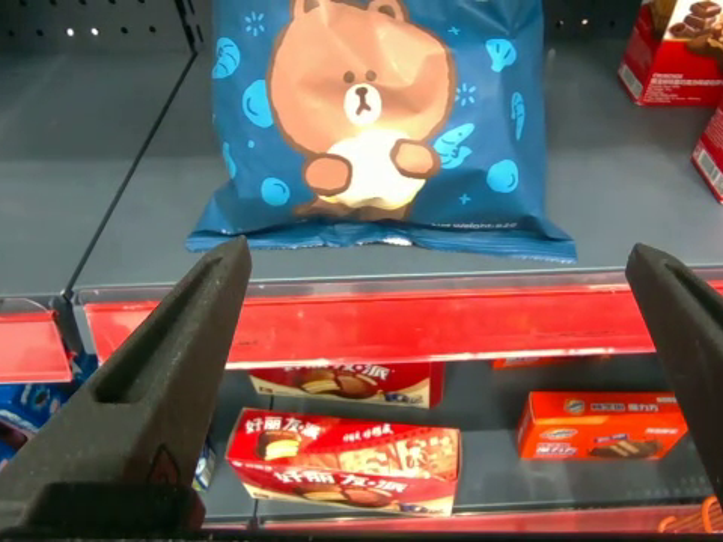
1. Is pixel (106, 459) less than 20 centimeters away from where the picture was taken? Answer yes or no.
yes
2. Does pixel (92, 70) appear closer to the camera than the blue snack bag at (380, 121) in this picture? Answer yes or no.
no
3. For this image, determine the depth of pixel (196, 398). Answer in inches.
3.6 inches
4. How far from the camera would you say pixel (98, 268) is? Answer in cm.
28.4 centimeters
